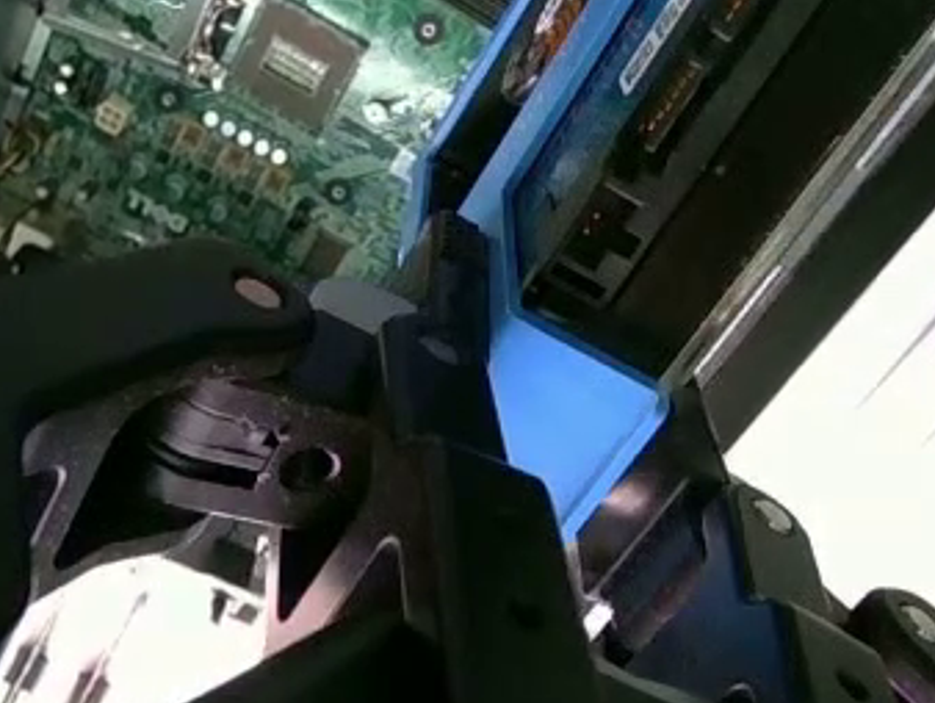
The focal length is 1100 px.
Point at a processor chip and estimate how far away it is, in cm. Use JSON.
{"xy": [297, 65], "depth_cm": 42.2}
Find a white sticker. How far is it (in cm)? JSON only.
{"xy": [673, 15], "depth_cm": 13.6}
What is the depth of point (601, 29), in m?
0.152
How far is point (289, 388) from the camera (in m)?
0.107
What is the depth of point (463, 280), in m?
0.141
